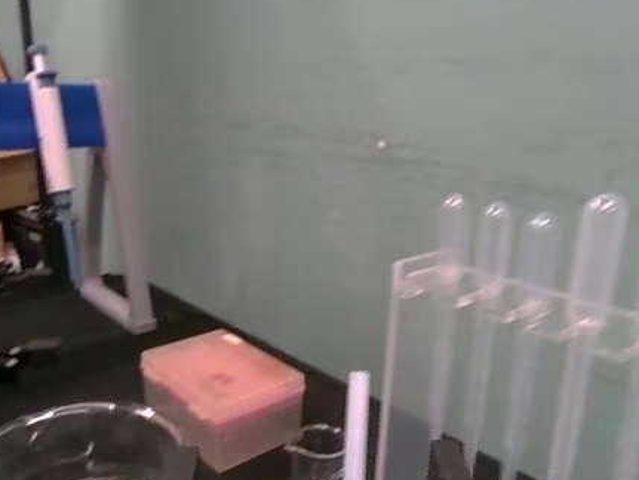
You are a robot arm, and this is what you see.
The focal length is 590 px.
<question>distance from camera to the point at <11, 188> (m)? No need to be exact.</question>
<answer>1.69 m</answer>
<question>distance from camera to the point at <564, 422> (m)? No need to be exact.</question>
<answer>0.24 m</answer>
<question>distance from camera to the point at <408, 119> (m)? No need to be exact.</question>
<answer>0.78 m</answer>
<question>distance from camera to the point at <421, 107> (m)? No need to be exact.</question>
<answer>0.76 m</answer>
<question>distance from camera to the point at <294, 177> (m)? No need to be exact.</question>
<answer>0.97 m</answer>
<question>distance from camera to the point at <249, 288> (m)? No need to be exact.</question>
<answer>1.11 m</answer>
